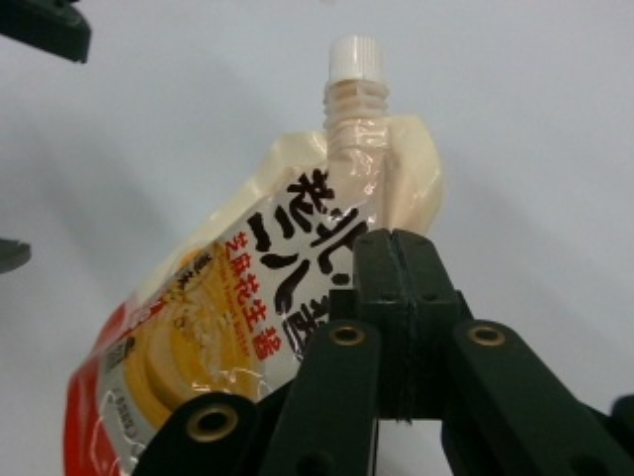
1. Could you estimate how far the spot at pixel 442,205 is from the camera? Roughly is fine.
8 inches
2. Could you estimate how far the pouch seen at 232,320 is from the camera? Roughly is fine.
4 inches
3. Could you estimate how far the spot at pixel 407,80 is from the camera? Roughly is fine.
10 inches
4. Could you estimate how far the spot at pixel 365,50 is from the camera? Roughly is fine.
5 inches
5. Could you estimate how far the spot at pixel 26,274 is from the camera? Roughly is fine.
8 inches
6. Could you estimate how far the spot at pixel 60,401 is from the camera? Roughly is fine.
7 inches
